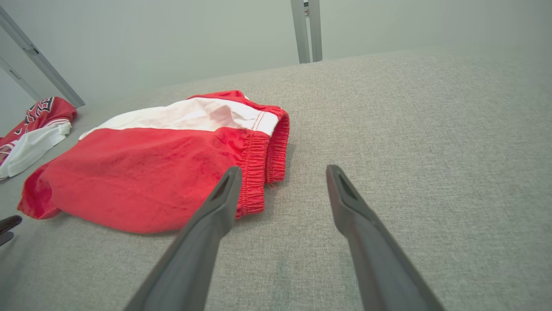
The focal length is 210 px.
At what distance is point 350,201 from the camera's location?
0.083 meters

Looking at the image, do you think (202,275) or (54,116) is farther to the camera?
(54,116)

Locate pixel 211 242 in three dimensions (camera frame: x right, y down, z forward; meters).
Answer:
(-0.022, 0.030, 0.071)

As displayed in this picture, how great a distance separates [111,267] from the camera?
0.612 feet

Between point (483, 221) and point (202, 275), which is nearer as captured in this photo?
point (202, 275)

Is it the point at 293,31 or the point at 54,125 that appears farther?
the point at 293,31

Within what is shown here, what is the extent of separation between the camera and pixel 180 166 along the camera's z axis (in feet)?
0.609

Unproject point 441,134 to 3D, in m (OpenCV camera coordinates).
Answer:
(0.165, -0.020, 0.207)

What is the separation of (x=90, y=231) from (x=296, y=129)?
248 millimetres

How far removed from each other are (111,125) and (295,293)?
289 millimetres

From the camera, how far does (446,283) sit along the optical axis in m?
0.132

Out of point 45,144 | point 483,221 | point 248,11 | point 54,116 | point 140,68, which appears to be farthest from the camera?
point 140,68

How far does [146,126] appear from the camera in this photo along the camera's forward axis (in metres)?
0.246

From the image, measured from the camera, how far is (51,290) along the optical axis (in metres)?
0.186

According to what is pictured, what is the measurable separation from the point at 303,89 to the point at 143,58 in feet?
2.380

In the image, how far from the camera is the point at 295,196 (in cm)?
19.1

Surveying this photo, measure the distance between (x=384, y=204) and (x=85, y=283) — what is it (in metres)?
0.273

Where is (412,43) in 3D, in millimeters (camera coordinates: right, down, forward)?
(413, -333, 626)

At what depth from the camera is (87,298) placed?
17.5 centimetres

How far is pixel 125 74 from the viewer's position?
809 millimetres

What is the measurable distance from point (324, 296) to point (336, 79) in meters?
0.285

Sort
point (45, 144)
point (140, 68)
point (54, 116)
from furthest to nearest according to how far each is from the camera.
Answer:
point (140, 68) → point (54, 116) → point (45, 144)

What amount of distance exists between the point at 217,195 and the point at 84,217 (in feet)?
0.710
